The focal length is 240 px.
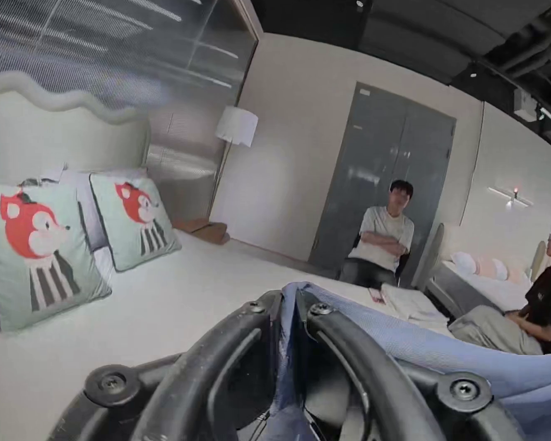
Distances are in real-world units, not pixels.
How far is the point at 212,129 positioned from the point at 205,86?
529 mm

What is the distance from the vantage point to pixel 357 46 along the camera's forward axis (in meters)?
2.266

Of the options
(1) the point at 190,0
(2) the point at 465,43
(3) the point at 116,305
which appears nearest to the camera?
(3) the point at 116,305

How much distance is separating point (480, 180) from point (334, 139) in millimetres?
2130

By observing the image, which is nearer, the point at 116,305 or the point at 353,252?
the point at 116,305

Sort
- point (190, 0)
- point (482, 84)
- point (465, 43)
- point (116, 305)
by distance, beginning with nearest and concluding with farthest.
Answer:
point (116, 305), point (190, 0), point (465, 43), point (482, 84)

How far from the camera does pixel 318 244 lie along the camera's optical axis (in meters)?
2.873

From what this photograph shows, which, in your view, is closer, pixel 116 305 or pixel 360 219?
pixel 116 305

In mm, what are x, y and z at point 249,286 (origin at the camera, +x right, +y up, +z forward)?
(-118, -291, 1014)

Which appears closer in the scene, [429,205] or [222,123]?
[222,123]

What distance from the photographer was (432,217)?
100.96 inches

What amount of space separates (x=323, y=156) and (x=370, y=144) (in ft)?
1.948

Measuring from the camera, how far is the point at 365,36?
1.991 meters

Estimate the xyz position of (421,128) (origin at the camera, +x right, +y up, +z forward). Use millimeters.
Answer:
(1807, 1109, 2391)

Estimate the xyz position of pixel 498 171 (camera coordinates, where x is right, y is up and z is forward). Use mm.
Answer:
(3102, 594, 2236)

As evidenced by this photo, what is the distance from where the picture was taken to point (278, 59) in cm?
253.0

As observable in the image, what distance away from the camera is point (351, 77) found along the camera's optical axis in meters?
2.420

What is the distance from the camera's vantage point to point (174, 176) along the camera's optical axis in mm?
1941

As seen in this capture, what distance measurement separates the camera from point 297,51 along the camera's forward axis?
2468 millimetres

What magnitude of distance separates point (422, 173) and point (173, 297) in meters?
2.905

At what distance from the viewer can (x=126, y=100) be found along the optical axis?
1.093 metres

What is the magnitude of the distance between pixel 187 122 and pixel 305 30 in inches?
80.40

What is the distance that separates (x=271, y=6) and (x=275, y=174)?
2.188 metres
